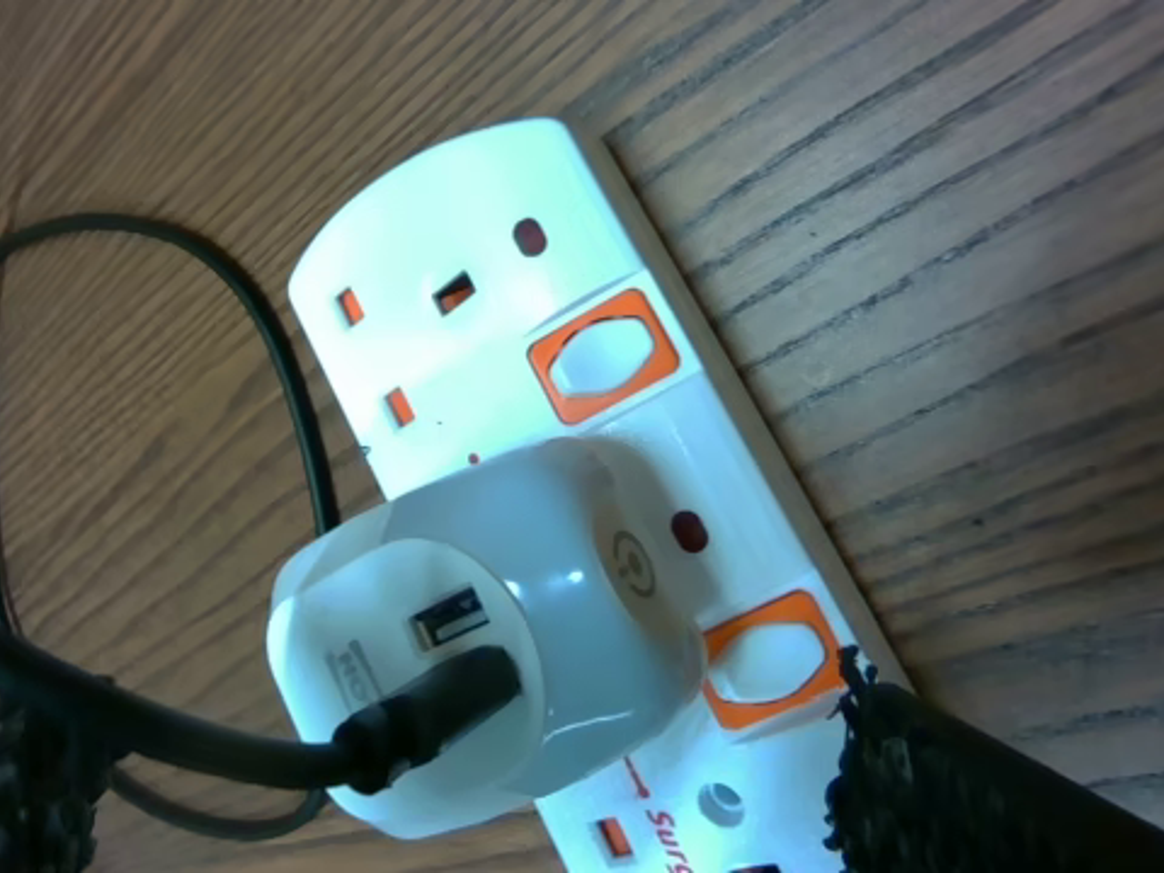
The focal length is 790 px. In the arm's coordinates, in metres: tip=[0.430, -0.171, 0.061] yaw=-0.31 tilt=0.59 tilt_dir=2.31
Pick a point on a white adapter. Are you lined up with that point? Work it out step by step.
White adapter: at (498, 558)
Spot straight below the gripper: (481, 722)
Gap right in the picture ≈ -0.003 m
Gap up in the picture ≈ 0.017 m
Picture right, in the arm's axes = (cos(yaw), sin(yaw)) = (cos(-0.31), sin(-0.31)) = (0.952, -0.305)
Picture up, in the arm's axes = (-sin(yaw), cos(yaw)) = (0.305, 0.952)
Move = gap right × picture right + gap up × picture up = -0.003 × (0.952, -0.305) + 0.017 × (0.305, 0.952) = (0.002, 0.017) m
Goal = tip + move = (0.430, -0.171) + (0.002, 0.017) = (0.432, -0.154) m
Length of the move = √(0.002² + 0.017²) = 0.017 m
Lined up (within 0.02 m)? 0.017 < 0.02, so yes
